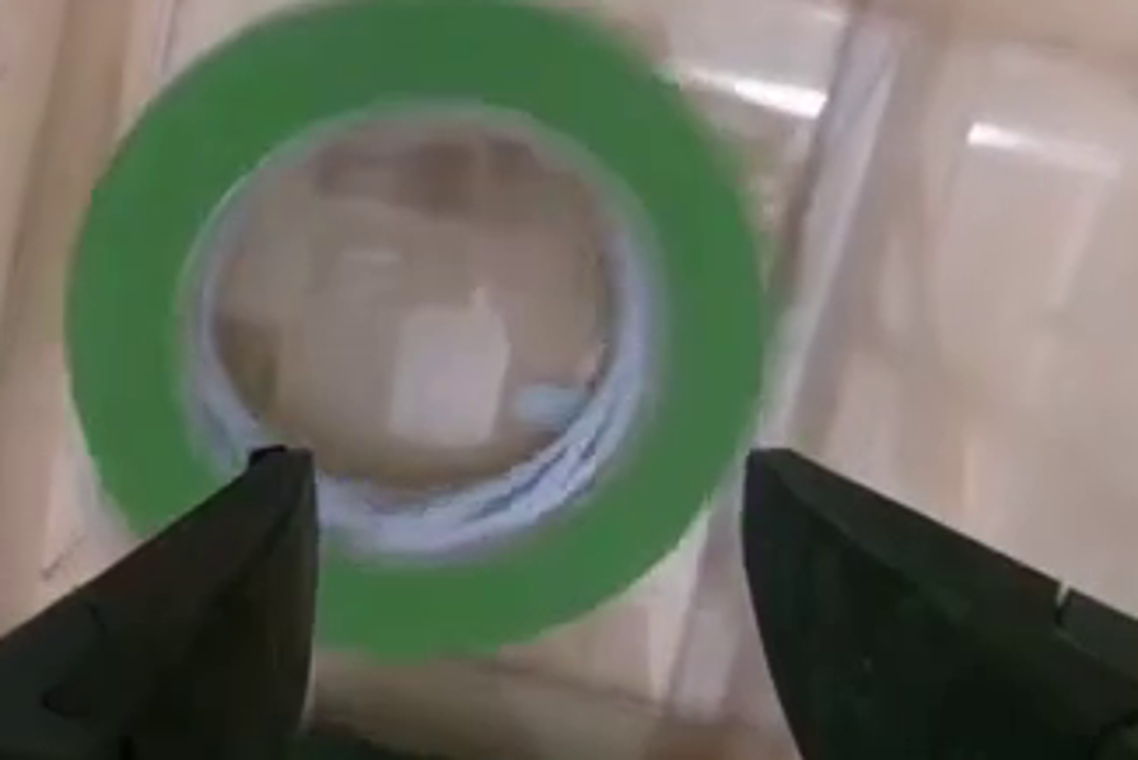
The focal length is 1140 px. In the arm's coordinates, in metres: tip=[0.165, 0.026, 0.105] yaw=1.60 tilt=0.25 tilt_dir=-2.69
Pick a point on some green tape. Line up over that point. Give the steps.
Green tape: at (393, 50)
Going straight down, the gripper lands at: (550, 334)
Gap right in the image ≈ -0.025 m
Gap up in the image ≈ 0.052 m
Image right, in the arm's axes = (cos(yaw), sin(yaw)) = (cos(1.60), sin(1.60)) = (-0.029, 1.000)
Image up, in the arm's axes = (-sin(yaw), cos(yaw)) = (-1.000, -0.029)
Move = gap right * image right + gap up * image up = -0.025 * (-0.029, 1.000) + 0.052 * (-1.000, -0.029) = (-0.051, -0.027) m
New position = tip + move = (0.165, 0.026) + (-0.051, -0.027) = (0.114, -0.001) m
Distance to move = sqrt((-0.051)^2 + (-0.027)^2) = 0.058 m
Lined up before moving (within 0.02 m)? 0.058 >= 0.02, so no
